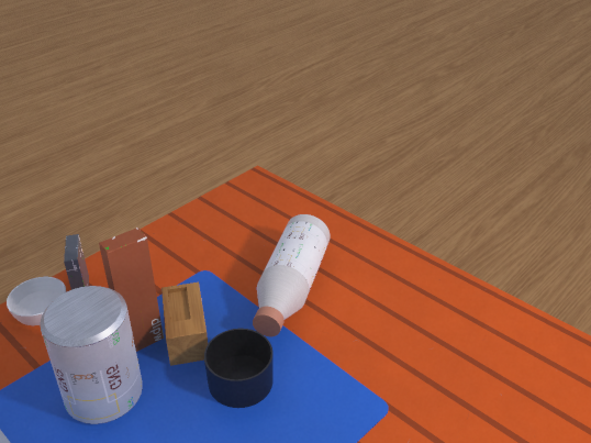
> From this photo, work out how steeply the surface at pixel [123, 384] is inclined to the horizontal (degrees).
90°
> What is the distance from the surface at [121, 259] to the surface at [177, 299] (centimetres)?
10.4 centimetres
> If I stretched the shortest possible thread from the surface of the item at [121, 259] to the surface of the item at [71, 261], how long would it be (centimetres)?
8.0 centimetres
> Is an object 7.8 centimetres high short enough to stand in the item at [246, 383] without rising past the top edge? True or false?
False
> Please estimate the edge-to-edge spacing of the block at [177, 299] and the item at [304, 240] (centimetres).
4.8 centimetres
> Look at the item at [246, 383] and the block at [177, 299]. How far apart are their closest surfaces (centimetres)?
1.1 centimetres
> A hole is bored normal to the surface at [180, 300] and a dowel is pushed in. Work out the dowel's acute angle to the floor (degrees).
90°
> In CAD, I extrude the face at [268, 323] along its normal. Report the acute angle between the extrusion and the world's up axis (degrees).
89°
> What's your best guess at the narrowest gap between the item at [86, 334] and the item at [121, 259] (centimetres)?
1.3 centimetres
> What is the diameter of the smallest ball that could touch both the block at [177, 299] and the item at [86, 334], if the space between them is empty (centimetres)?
3.1 centimetres
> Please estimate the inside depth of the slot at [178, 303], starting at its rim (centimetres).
0.5 centimetres
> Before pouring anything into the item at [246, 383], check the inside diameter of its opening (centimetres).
6.2 centimetres
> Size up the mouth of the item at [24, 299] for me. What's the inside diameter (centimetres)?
6.0 centimetres
